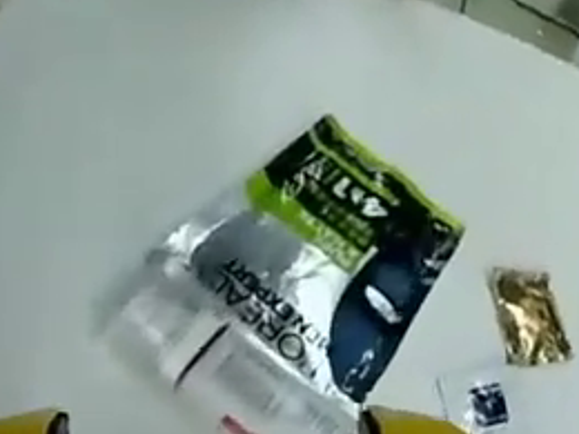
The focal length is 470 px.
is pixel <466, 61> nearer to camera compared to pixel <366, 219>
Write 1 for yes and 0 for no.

0

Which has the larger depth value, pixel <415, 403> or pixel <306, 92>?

The more distant is pixel <306, 92>.

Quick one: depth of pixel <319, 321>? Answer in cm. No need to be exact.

Maybe 22 centimetres.

